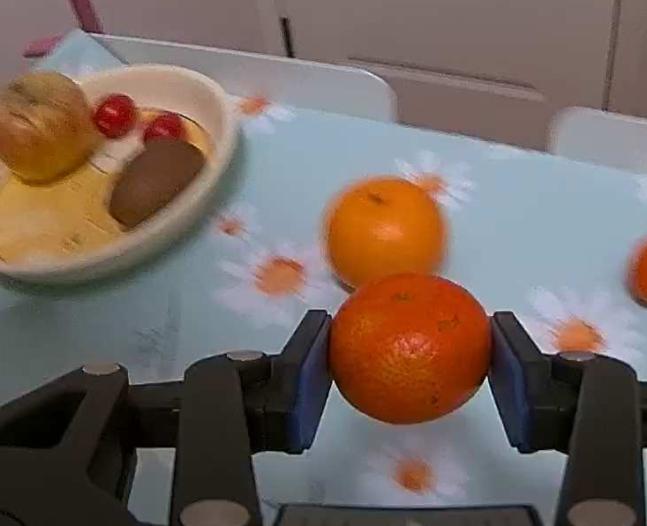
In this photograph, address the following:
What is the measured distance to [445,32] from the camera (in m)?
1.34

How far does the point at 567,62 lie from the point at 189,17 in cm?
80.3

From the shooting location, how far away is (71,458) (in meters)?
0.07

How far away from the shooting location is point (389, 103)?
41.1cm

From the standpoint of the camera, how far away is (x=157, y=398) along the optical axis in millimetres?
96

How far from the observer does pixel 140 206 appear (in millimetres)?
357

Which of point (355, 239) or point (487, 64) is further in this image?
point (487, 64)

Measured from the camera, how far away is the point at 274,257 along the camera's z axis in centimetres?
36.2

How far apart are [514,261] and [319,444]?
140mm

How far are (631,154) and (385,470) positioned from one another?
230mm

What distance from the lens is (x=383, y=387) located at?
12.1 cm

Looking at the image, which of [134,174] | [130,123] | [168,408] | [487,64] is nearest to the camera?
[168,408]

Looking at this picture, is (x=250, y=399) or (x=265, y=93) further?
(x=265, y=93)

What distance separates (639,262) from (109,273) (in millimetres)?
278

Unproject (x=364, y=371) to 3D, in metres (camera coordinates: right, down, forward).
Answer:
(0.007, 0.020, 0.122)

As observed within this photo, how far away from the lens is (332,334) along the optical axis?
130 millimetres

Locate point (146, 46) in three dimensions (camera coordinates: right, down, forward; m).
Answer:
(-0.139, -0.162, 0.477)

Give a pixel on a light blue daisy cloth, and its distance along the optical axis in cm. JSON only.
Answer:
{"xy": [132, 334], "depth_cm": 33.9}
